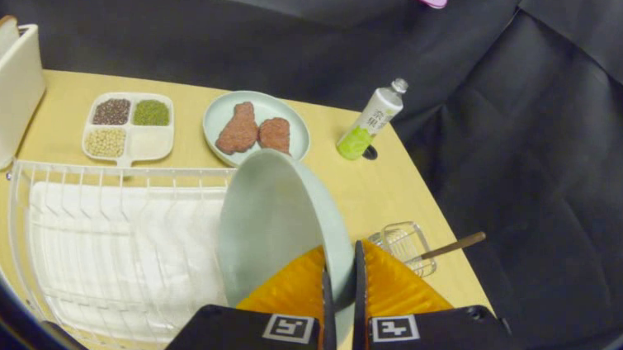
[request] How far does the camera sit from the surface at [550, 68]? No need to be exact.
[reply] 529 mm
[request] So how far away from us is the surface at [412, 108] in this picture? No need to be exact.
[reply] 916 mm
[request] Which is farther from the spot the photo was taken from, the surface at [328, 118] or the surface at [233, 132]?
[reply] the surface at [328, 118]
